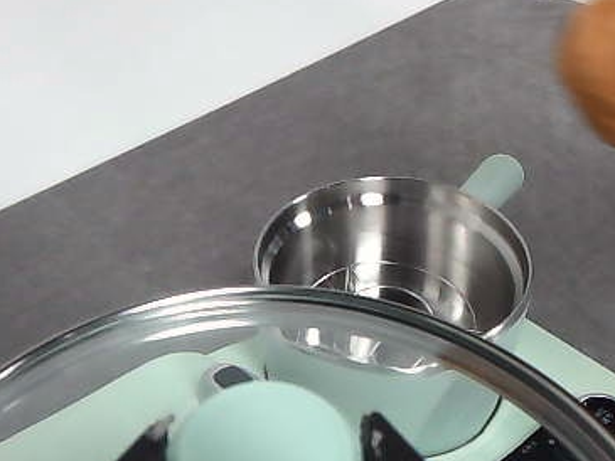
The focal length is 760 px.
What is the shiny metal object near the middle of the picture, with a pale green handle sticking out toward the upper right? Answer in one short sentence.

It is a stainless steel cooking pot.

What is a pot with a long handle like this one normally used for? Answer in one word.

Cooking

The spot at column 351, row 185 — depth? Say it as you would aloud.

Four hundred eighty-seven millimetres

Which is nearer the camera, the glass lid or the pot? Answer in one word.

Lid

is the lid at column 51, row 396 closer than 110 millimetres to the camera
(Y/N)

N

